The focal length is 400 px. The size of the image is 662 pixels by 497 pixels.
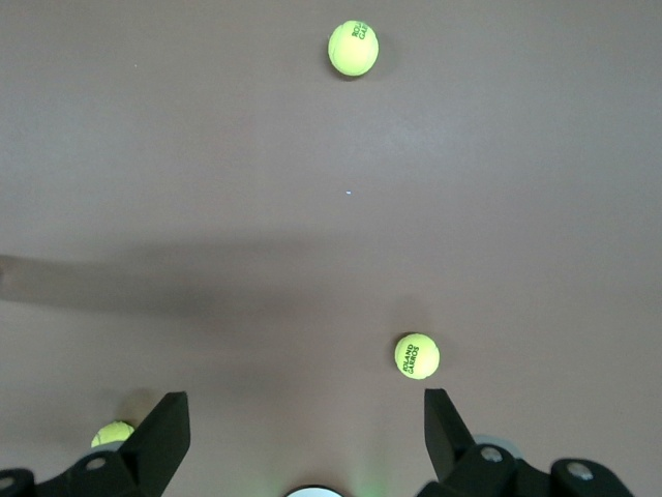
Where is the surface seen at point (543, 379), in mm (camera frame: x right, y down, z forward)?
(353, 217, 667)

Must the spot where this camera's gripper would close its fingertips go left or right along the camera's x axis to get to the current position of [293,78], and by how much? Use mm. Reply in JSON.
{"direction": "left", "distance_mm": 48}

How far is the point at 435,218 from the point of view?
0.621m

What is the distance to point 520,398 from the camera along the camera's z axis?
674 millimetres

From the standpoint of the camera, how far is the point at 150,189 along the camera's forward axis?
2.027 ft

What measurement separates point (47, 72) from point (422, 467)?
34.52 inches

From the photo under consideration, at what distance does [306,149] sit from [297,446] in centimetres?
50.4

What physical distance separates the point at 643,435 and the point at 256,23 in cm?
91.8

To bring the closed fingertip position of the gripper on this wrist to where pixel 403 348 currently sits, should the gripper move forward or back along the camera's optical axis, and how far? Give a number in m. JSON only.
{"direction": "forward", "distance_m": 0.453}

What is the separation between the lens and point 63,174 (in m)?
0.615

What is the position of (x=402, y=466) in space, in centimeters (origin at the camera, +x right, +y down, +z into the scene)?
(12.2, 38.1, 70.1)

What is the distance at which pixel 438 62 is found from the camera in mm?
579

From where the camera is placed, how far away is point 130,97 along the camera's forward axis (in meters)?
0.594

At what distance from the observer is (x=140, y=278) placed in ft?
2.111

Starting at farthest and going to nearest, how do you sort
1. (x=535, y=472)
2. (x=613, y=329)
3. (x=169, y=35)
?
(x=613, y=329) → (x=169, y=35) → (x=535, y=472)

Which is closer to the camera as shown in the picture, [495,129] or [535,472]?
[535,472]

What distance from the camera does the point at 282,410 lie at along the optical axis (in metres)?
0.684

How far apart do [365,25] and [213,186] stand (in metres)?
0.315

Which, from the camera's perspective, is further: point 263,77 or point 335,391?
point 335,391

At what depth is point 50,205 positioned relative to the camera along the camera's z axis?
624 mm

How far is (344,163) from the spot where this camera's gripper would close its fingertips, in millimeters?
484

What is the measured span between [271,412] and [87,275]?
37.9 cm

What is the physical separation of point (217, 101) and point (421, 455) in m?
0.672

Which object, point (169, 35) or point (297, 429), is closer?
point (169, 35)

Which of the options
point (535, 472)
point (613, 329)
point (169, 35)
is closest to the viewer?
point (535, 472)

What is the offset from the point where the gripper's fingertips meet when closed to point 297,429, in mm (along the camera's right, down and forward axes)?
(-52, 250, 526)

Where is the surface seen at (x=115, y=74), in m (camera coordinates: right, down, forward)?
(-0.323, -0.261, 0.588)
